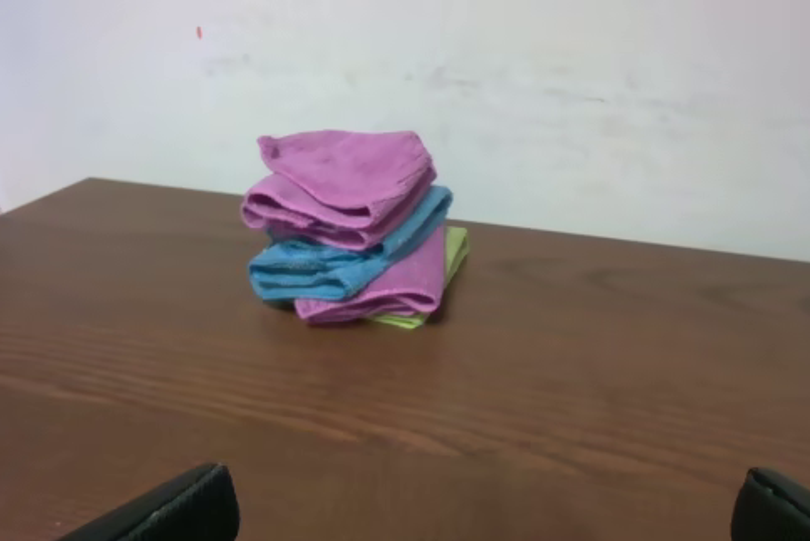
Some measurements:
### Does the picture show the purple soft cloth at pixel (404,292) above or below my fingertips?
Above.

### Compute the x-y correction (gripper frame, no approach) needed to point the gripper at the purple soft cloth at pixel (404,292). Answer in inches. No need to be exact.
Left by 2 inches; down by 4 inches.

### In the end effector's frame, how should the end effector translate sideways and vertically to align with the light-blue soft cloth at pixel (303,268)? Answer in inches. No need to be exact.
Left by 5 inches; down by 3 inches.

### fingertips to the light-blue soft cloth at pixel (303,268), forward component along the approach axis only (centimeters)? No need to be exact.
About 30 centimeters.

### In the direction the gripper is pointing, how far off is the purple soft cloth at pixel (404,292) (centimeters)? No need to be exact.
About 30 centimeters.

